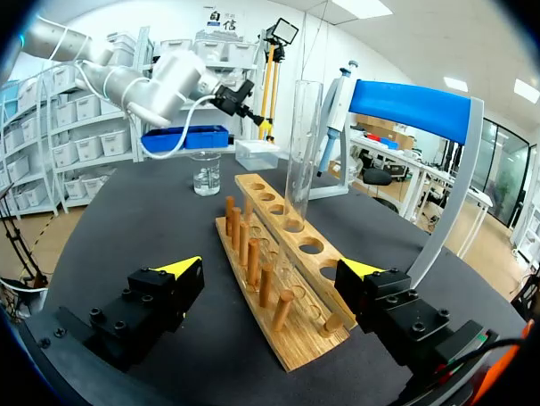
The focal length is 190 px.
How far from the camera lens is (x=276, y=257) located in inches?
8.97

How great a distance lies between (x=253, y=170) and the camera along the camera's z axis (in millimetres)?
549

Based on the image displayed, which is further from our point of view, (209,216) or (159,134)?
(159,134)

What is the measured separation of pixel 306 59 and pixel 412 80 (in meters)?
3.682

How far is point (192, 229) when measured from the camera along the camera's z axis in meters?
0.284

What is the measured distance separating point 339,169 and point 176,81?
2.100 meters

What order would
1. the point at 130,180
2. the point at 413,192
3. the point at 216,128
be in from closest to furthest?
the point at 130,180 < the point at 413,192 < the point at 216,128

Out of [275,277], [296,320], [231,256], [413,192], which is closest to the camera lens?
[296,320]

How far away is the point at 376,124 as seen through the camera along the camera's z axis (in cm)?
274.2

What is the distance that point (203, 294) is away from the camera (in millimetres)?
186

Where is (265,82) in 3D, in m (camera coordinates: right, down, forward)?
(-0.039, -1.119, 1.498)

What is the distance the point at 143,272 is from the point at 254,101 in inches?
73.87

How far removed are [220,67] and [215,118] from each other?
29.58 inches

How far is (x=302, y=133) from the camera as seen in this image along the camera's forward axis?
0.415ft

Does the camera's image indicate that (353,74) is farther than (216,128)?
No

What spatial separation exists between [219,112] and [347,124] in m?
2.079

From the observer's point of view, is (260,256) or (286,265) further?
(260,256)

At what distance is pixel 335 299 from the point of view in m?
0.105

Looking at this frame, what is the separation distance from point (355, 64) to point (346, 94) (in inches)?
2.71

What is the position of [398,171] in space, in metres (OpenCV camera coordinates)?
(2.474, -0.570, 2.963)

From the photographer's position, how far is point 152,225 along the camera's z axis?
27.9 cm

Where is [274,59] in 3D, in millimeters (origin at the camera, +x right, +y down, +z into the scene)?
(49, -1485, 1538)

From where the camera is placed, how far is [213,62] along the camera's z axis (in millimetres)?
1289
